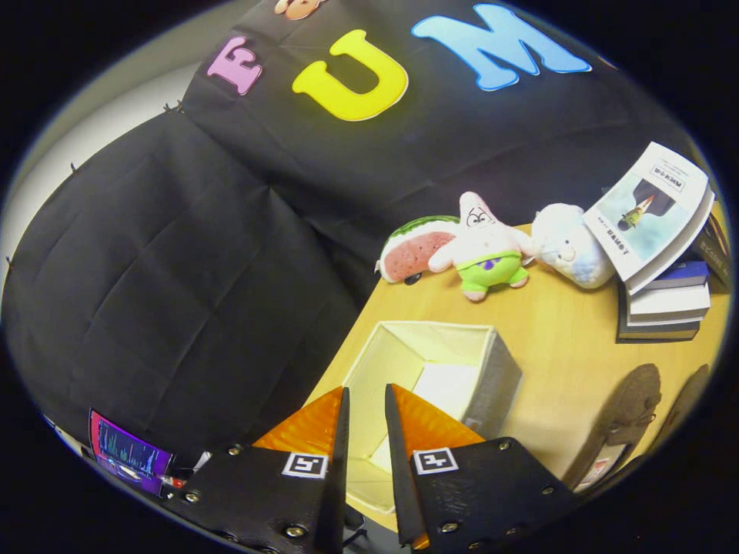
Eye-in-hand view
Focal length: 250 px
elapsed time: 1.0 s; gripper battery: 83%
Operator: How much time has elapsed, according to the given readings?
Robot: 1.0 s
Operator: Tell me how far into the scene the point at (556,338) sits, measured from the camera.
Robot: 30.9 cm.
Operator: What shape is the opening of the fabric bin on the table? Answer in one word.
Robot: Rectangular
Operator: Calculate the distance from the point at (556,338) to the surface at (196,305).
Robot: 102.1 cm.
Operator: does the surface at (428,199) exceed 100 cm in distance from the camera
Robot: Nope.
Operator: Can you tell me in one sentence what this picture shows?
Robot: A gripper reaches toward an open fabric bin on a wooden table that also holds plush toys, books and shoes, with black cloth and colorful letters behind it.
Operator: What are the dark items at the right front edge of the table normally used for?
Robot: They are shoes, normally worn to cover and protect the feet.
